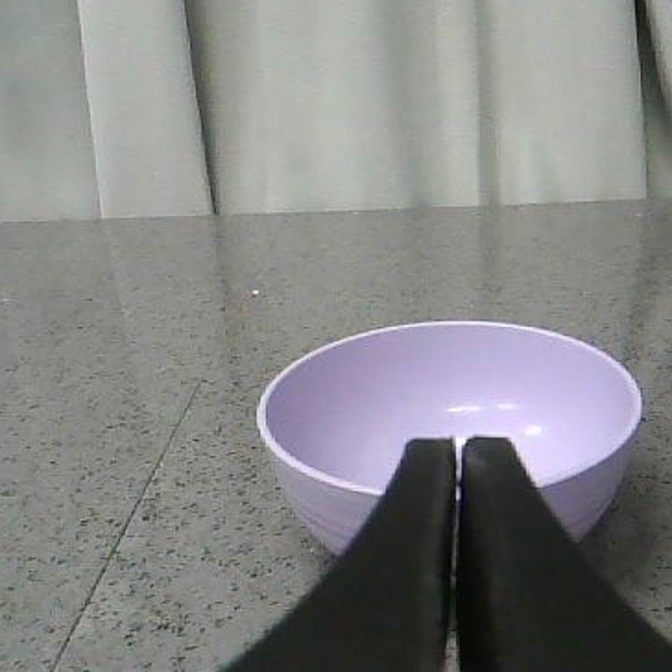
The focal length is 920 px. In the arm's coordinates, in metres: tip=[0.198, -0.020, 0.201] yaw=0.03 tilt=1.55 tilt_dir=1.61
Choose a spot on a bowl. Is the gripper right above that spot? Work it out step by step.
Bowl: pixel (425, 397)
Spot straight below the gripper: below the picture
Error right in the picture ≈ -0.009 m
Error up in the picture ≈ 0.233 m
Picture right, in the arm's axes = (cos(yaw), sin(yaw)) = (cos(0.03), sin(0.03)) = (1.000, 0.030)
Picture up, in the arm's axes = (-sin(yaw), cos(yaw)) = (-0.030, 1.000)
Move = error right × picture right + error up × picture up = -0.009 × (1.000, 0.030) + 0.233 × (-0.030, 1.000) = (-0.016, 0.233) m
Goal = tip + move = (0.198, -0.020) + (-0.016, 0.233) = (0.182, 0.213) m
Length of the move = √((-0.016)² + 0.233²) = 0.234 m
Lined up (within 0.02 m)? 0.234 ≥ 0.02, so no
